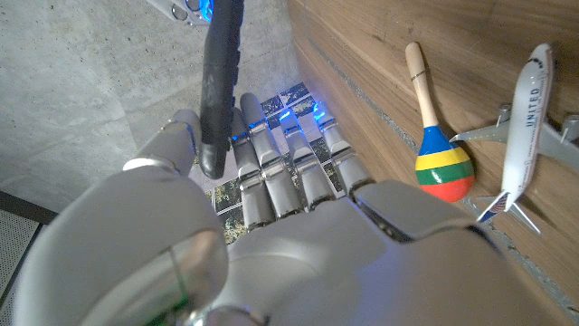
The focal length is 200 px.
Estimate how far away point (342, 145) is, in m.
0.132
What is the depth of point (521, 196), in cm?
19.9
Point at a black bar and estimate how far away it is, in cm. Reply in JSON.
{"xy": [221, 81], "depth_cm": 11.9}
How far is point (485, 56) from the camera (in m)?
0.188
